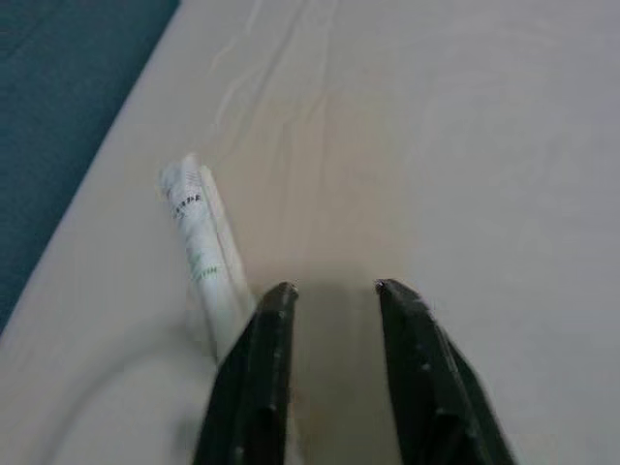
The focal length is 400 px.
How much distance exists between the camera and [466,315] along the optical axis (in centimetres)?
10.8

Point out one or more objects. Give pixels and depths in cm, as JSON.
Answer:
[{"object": "rolled white wrapper", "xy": [200, 233], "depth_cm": 14.7}]

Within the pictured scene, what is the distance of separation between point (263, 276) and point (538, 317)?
0.274 ft

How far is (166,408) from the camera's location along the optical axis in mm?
127

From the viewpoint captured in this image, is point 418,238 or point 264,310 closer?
point 264,310

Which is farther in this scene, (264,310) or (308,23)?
(308,23)

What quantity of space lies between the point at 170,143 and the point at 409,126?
0.122m

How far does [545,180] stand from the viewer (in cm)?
11.9

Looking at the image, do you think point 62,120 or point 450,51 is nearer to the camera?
point 450,51

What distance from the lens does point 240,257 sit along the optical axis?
0.478 ft

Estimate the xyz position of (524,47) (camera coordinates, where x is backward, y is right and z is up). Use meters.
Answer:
(-0.148, 0.079, 0.069)

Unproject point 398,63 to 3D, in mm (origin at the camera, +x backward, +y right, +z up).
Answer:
(-169, 37, 72)

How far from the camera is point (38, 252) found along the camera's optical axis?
22.5 centimetres

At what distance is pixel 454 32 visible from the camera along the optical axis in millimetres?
166

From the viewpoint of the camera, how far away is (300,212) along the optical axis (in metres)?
0.147

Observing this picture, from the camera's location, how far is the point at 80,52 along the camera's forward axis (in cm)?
24.9

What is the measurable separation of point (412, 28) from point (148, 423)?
0.189m

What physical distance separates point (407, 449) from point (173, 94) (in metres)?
0.215
